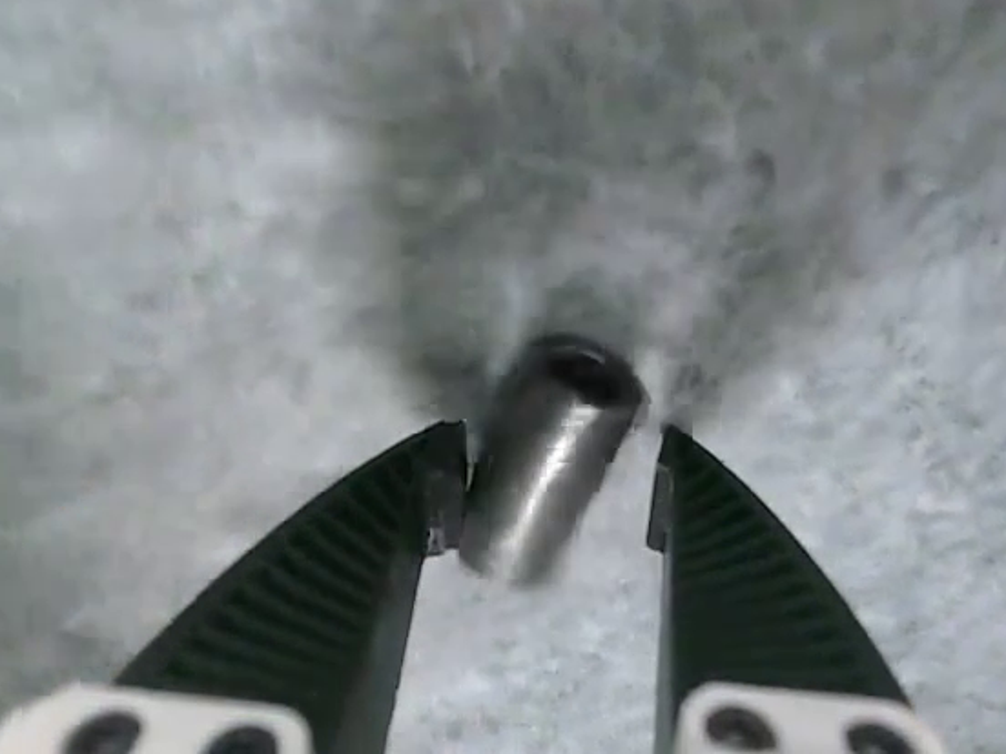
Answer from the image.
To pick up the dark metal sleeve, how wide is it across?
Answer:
19 mm
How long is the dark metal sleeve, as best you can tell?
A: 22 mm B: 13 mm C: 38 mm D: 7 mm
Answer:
C: 38 mm
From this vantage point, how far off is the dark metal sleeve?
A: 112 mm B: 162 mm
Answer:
A: 112 mm
